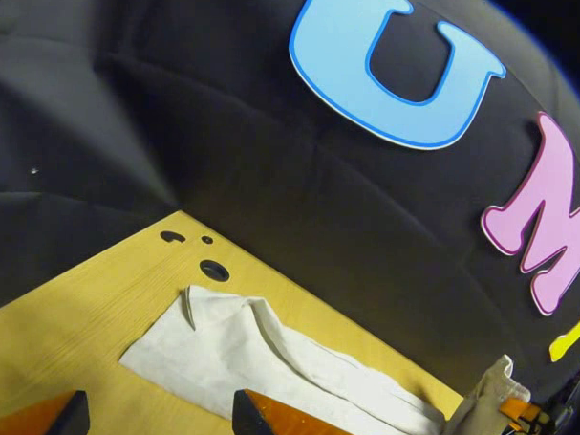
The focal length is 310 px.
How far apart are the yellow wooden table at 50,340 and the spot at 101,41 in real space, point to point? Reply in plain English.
They're about 52.7 centimetres apart.
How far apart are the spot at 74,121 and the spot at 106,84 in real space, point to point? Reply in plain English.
They're about 9.5 centimetres apart.
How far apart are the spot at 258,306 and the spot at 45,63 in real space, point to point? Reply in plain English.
They're about 55.8 centimetres apart.
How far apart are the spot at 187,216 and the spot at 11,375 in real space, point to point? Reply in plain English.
They're about 47.9 centimetres apart.
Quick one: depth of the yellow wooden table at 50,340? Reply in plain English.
About 19.1 centimetres from the camera.
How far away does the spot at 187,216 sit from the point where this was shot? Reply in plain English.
Roughly 59.1 centimetres.
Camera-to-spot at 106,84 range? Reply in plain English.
That's 41.3 centimetres.
